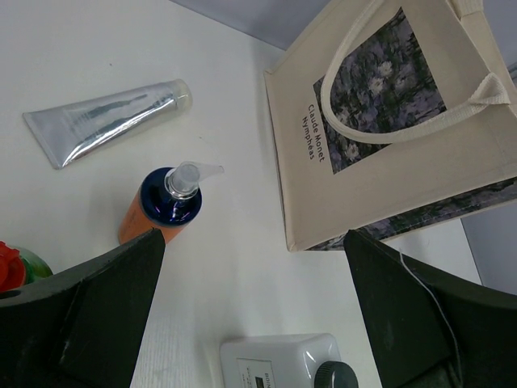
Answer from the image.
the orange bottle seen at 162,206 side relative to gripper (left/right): left
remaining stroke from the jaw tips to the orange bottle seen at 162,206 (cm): 8.4
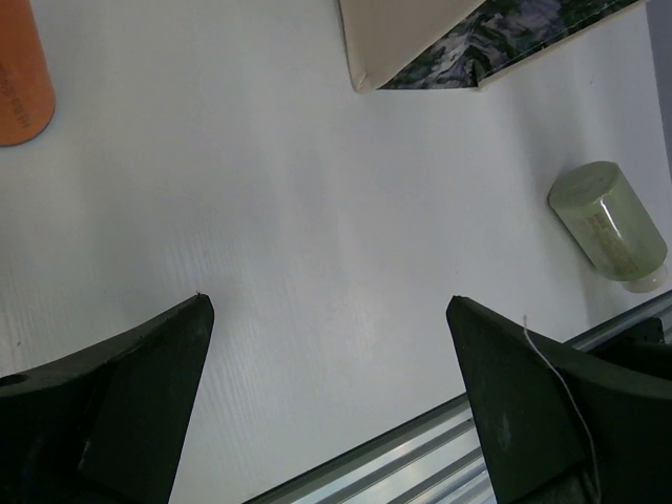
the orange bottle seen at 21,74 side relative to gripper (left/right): left
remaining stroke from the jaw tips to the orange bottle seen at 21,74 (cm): 7.6
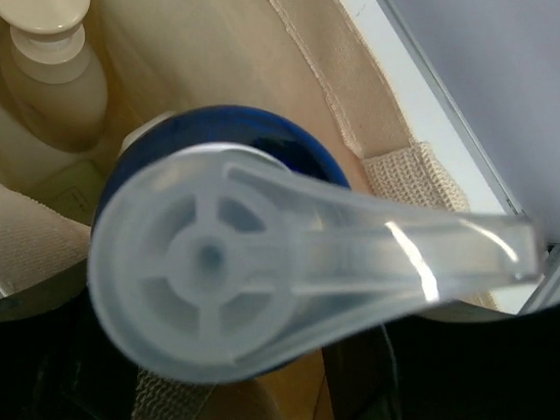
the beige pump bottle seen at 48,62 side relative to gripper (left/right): left
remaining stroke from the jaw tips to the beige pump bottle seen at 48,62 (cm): 12.0
